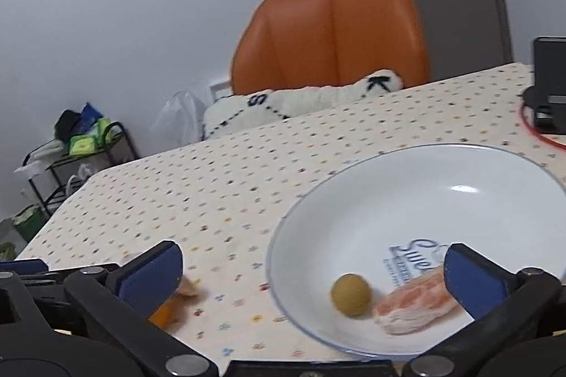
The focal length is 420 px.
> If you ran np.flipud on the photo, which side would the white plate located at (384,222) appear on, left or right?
right
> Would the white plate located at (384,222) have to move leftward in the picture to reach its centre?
yes
